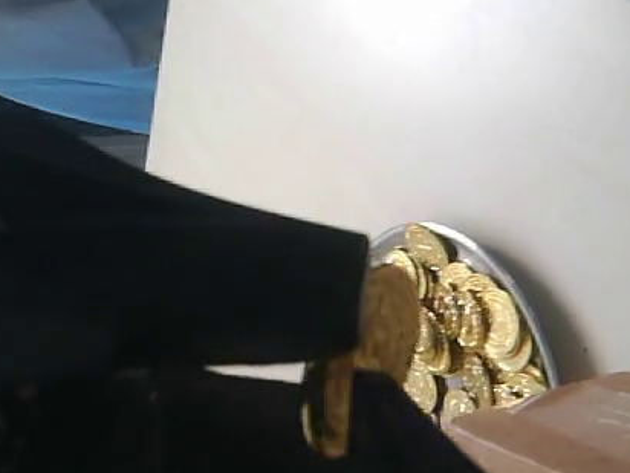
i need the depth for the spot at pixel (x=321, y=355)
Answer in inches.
Approximately 5.0 in.
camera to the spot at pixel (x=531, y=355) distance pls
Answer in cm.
The camera is 39.5 cm from the spot at pixel (x=531, y=355).
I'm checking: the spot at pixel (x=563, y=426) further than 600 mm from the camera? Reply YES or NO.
NO
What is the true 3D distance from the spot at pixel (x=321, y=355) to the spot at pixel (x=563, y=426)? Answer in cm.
About 19.3 cm apart.
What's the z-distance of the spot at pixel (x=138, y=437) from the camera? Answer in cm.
I'd estimate 9.1 cm.
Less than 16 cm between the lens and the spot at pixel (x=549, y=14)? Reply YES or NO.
NO
